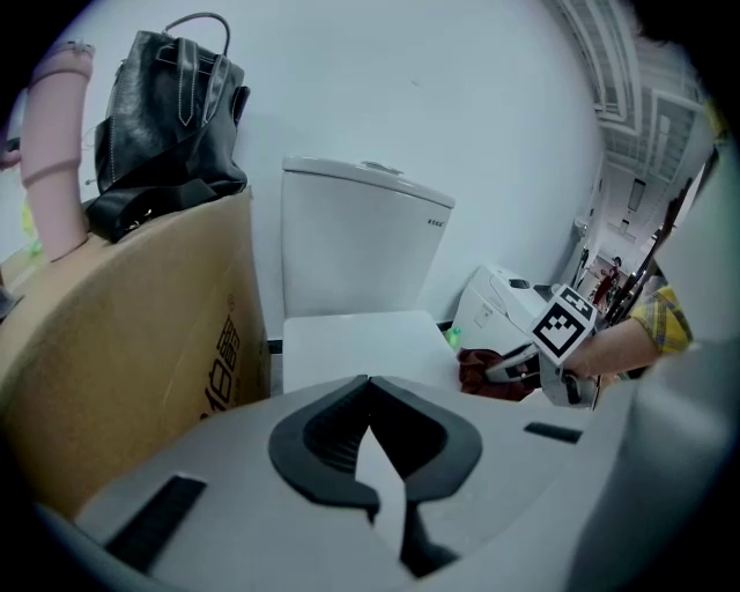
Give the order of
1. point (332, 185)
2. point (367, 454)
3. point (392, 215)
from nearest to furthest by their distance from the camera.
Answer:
point (367, 454)
point (332, 185)
point (392, 215)

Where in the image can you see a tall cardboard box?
(128, 337)

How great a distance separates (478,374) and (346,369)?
0.772 ft

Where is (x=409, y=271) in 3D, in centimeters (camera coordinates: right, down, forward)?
(9.5, -5.7, 40.9)

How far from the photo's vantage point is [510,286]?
645 mm

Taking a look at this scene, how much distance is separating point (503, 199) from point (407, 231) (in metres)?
0.703

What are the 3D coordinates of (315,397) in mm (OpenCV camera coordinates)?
(-28, 52, 79)

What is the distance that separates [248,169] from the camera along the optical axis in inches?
12.59

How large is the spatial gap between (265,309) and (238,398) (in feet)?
1.184

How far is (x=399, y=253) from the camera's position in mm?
369

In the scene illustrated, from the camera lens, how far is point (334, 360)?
11.24 inches

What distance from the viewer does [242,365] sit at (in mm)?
301

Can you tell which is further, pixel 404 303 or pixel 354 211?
pixel 404 303

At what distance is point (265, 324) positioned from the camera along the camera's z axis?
591 mm

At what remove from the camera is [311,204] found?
25.7 cm

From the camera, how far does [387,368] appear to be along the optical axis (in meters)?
0.301

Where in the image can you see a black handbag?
[175,117]

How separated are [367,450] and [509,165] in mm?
1069

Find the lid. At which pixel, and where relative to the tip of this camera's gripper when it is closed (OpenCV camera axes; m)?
(353, 346), offset (-0.039, 0.042, 0.206)

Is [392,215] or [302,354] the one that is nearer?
[302,354]
